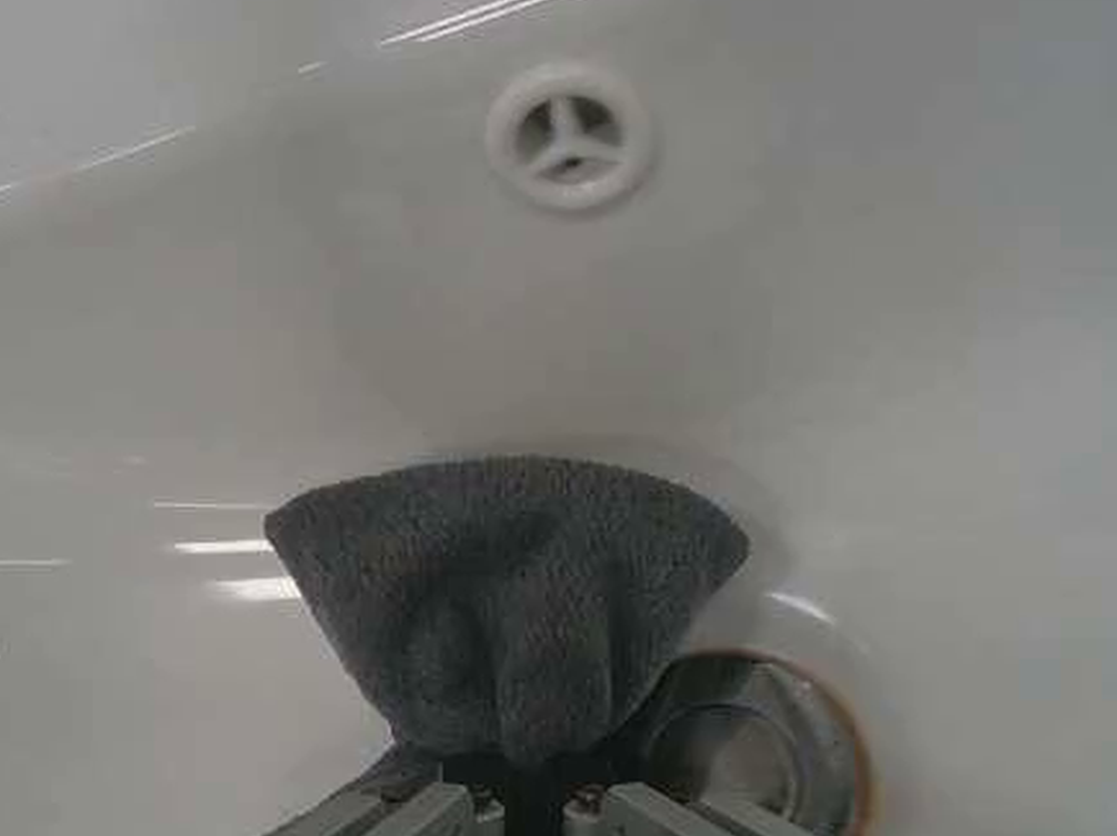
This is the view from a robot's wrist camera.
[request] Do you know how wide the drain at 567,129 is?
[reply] About 0.029 m
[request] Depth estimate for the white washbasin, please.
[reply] About 0.200 m
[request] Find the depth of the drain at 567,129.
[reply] About 0.174 m
